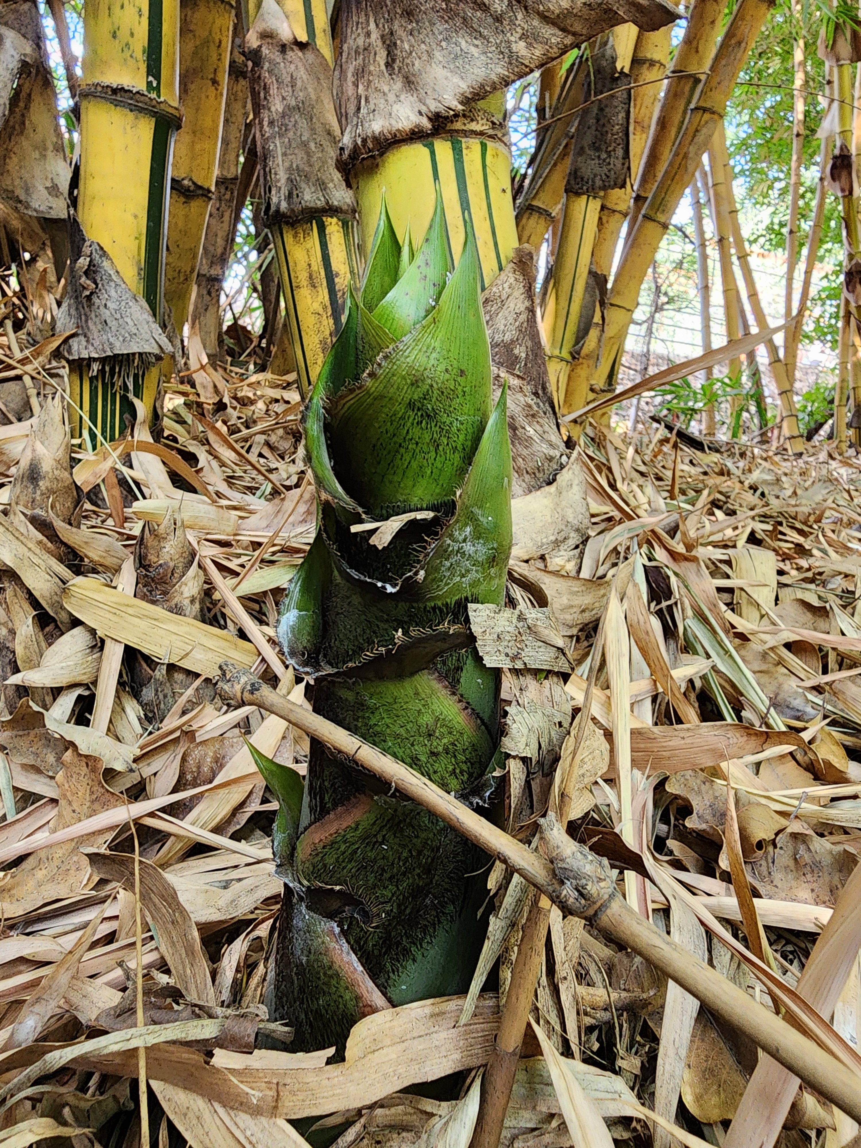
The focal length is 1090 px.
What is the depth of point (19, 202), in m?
1.18
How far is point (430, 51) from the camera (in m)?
0.75
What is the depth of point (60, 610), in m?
0.92
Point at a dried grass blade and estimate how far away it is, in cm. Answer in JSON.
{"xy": [678, 371], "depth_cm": 103.4}
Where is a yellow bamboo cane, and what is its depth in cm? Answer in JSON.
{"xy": [620, 200], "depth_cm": 158.1}
